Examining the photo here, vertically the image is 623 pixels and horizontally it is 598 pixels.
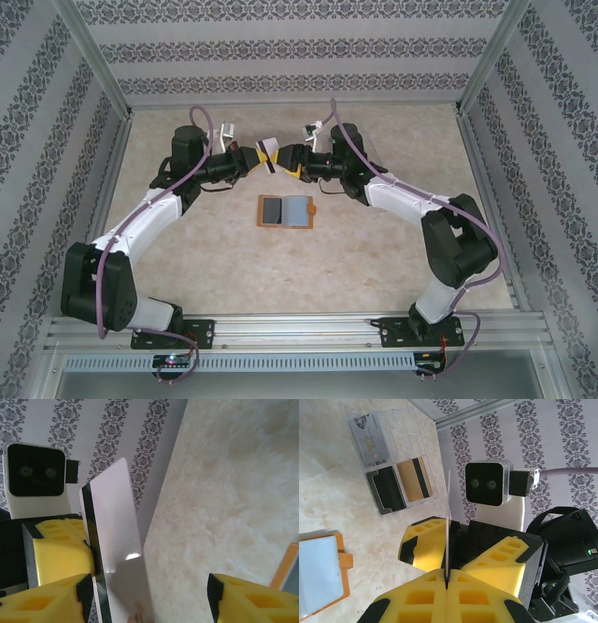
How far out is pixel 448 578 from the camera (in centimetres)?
8.0

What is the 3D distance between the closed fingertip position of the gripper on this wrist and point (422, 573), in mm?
435

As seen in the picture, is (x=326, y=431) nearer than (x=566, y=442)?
Yes

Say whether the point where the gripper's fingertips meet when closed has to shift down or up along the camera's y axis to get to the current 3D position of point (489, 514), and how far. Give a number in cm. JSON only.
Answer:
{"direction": "up", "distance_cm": 3.3}

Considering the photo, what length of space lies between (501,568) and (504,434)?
0.727 meters

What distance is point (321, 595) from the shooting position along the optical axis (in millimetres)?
248

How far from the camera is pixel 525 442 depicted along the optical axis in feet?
2.259

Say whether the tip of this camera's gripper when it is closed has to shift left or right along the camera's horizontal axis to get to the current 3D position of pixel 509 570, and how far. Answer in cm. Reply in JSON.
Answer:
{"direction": "right", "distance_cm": 3.6}

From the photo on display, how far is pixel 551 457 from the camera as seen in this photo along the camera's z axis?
658mm

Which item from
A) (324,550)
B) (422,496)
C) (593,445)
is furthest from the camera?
(593,445)

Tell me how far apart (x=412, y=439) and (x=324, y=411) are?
281 millimetres

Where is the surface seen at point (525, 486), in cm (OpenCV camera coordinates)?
(7.2, -2.3, 16.4)

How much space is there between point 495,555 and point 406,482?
0.318 metres

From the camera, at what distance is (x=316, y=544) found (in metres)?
0.250

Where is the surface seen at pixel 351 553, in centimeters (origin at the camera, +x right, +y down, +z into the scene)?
(-16.1, 7.0, 31.5)

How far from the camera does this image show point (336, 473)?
0.311 metres

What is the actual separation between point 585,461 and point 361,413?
2.279 ft

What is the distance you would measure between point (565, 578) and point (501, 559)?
16.6cm

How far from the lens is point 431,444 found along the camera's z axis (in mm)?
680

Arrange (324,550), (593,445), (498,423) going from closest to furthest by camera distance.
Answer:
(324,550)
(593,445)
(498,423)

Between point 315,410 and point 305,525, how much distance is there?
187 millimetres

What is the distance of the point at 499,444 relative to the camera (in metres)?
0.727

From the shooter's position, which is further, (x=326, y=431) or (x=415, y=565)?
(x=326, y=431)

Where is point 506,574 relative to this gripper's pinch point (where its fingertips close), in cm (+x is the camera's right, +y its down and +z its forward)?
(3.4, 0.2, 1.2)

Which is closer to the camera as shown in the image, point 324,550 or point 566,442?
point 324,550

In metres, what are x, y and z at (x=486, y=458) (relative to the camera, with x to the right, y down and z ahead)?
(0.169, -0.222, 0.751)

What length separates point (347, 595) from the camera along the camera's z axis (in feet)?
0.953
